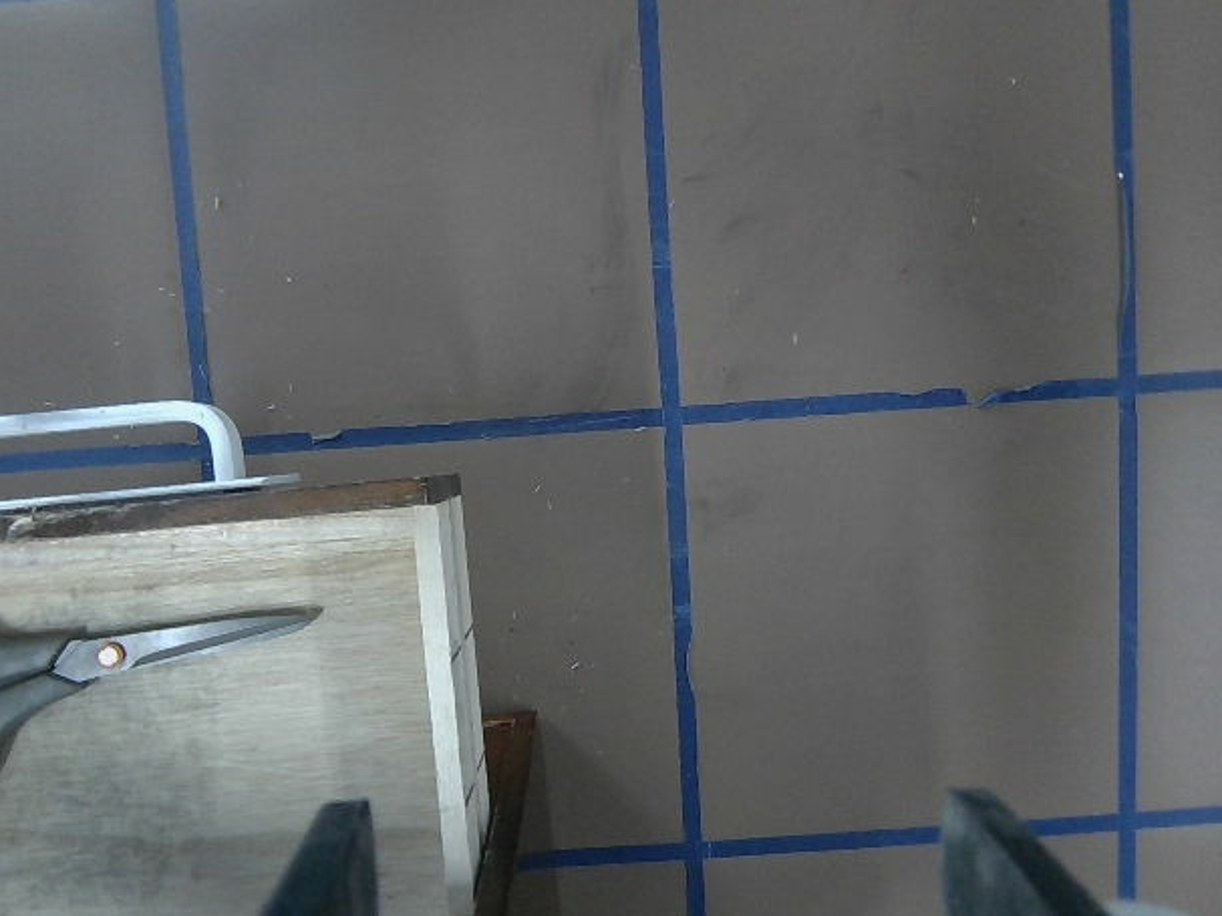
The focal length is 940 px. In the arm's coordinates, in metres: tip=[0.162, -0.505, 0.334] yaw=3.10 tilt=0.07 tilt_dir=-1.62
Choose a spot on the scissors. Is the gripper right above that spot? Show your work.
Scissors: pixel (7, 677)
Going straight down, the gripper lands at: (610, 565)
Offset right in the image: about -0.241 m
Offset up in the image: about -0.023 m
Image right, in the arm's axes = (cos(yaw), sin(yaw)) = (cos(3.10), sin(3.10)) = (-0.999, 0.042)
Image up, in the arm's axes = (-sin(yaw), cos(yaw)) = (-0.042, -0.999)
Move = offset right * image right + offset up * image up = -0.241 * (-0.999, 0.042) + (-0.023) * (-0.042, -0.999) = (0.242, 0.013) m
Goal = tip + move = (0.162, -0.505) + (0.242, 0.013) = (0.404, -0.492) m
Distance to move = sqrt(0.242^2 + 0.013^2) = 0.242 m
Lined up (within 0.02 m)? 0.242 >= 0.02, so no
